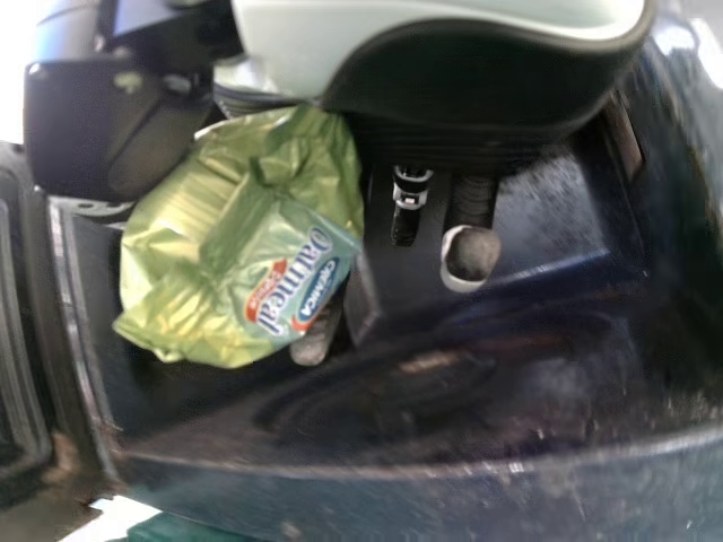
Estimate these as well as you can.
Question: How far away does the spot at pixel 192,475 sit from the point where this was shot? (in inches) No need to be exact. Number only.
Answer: 7

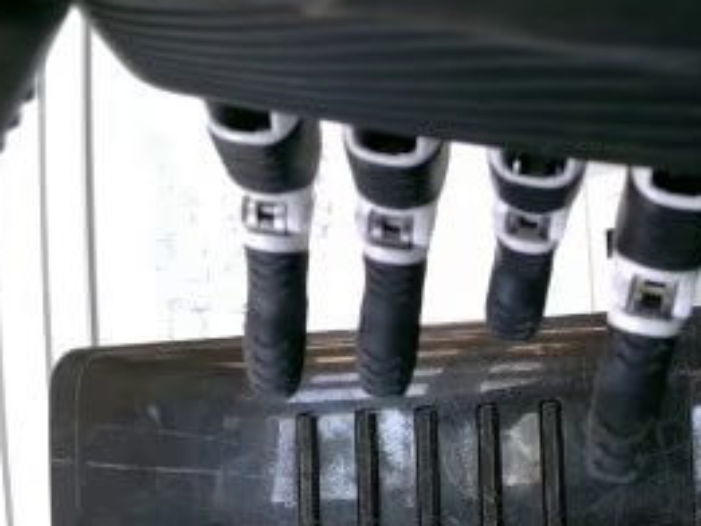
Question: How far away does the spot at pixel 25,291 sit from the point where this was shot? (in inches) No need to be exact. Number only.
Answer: 26

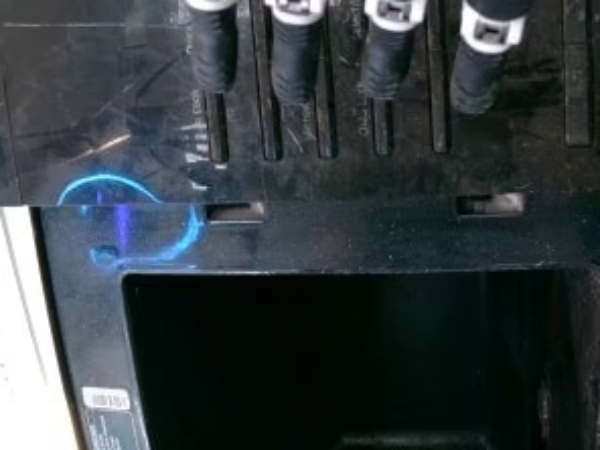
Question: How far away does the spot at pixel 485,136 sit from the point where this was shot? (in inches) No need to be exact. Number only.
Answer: 9

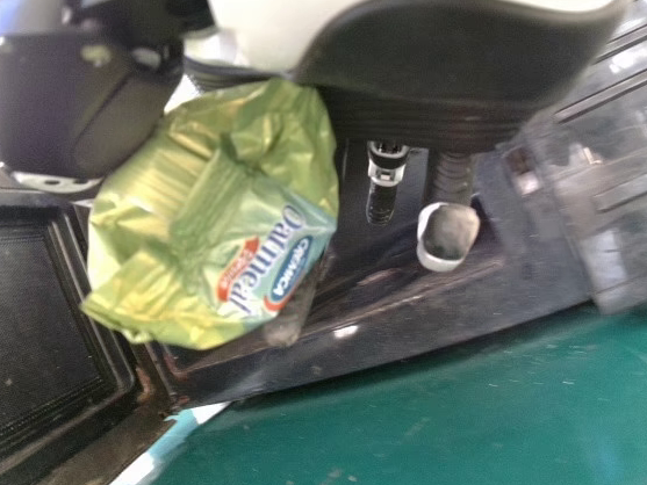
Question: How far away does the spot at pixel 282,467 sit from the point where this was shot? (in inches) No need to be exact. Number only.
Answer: 9

